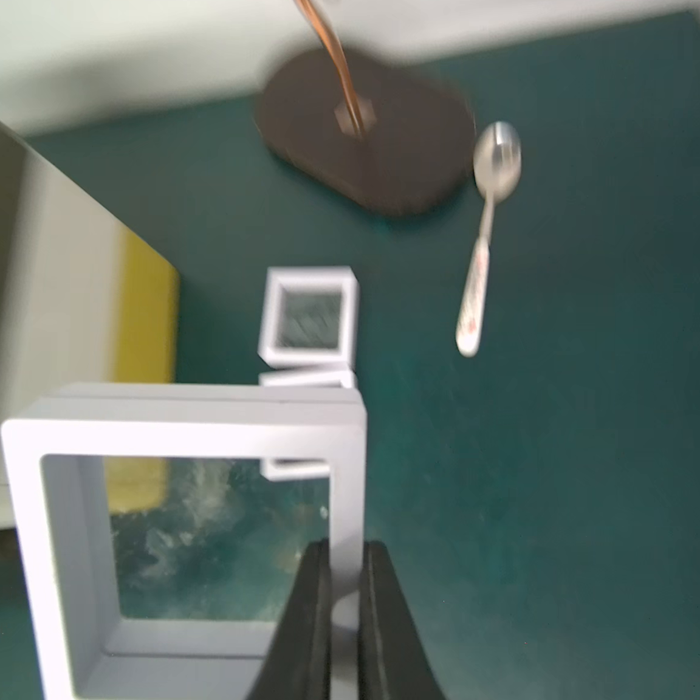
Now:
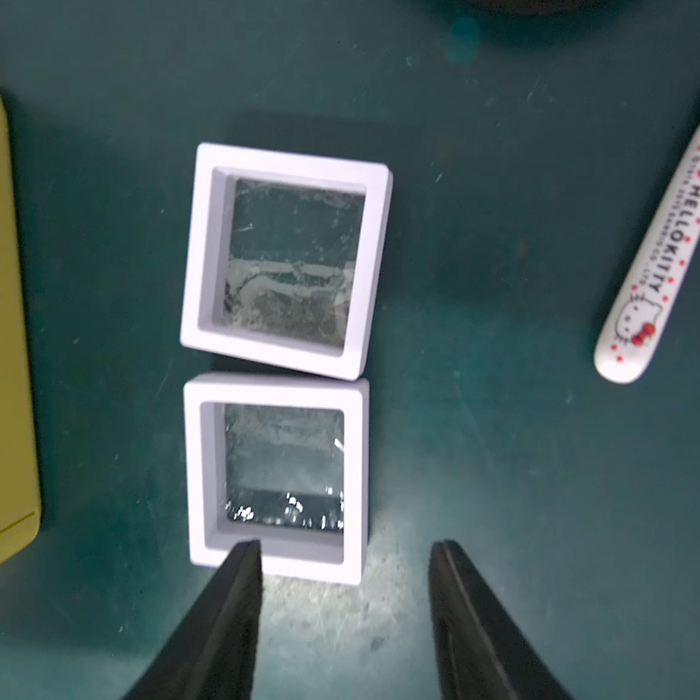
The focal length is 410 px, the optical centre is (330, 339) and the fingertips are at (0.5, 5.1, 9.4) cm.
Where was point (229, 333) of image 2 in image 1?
[285, 351]
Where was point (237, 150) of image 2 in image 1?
[288, 273]
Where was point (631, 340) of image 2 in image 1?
[467, 329]
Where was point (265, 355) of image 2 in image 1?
[303, 356]
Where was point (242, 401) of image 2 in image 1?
[289, 382]
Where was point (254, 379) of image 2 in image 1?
[296, 371]
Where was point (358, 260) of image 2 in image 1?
[344, 313]
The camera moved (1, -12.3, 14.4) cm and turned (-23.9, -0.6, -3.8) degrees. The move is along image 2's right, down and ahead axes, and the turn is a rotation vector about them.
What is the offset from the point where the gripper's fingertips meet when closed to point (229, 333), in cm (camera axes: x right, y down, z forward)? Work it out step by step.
In image 1: (285, 351)
Lens distortion: small
With the camera's turn undone = (285, 351) rotated by (23.9, 0.6, 3.8) degrees = (291, 168)
Parallax in y = 168 - 333 = -165 px
Pixels from centre = 168 - 339 = -171 px
Depth = (focal length * move down - pixels from centre * move ahead) / parallax = (410 * (-12.3) - (-171) * 14.4) / (-165) = (-5043 - (-2462.4)) / (-165) = -2580.6 / (-165) = 15.6 cm
Right of the camera = (x - centre x) * depth / focal length = (229 - 330) * 15.6 / 410 = -3.8 cm
Down from the camera = (y - centre y) * depth / focal length = (333 - 339) * 15.6 / 410 = -0.2 cm
Offset = (right, down, depth) - fingertips = (-3.8, -0.2, 15.6) - (0.5, 5.1, 9.4) = (-4.3, -5.3, 6.2) cm
Between the fingers? no
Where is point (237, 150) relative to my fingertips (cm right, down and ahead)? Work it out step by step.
In image 1: (288, 273)
Lens distortion: small
With the camera's turn undone = (288, 273) rotated by (23.9, 0.6, 3.8) degrees = (297, 69)
Parallax in y = 69 - 150 = -81 px
Pixels from centre = 69 - 339 = -270 px
Depth = (focal length * move down - pixels from centre * move ahead) / parallax = (410 * (-12.3) - (-270) * 14.4) / (-81) = (-5043 - (-3888)) / (-81) = -1155 / (-81) = 14.3 cm
Right of the camera ≈ -3.2 cm
Down from the camera ≈ -6.1 cm
Offset = (right, down, depth) - fingertips = (-3.2, -6.1, 14.3) - (0.5, 5.1, 9.4) = (-3.7, -11.2, 4.9) cm
Between the fingers? no
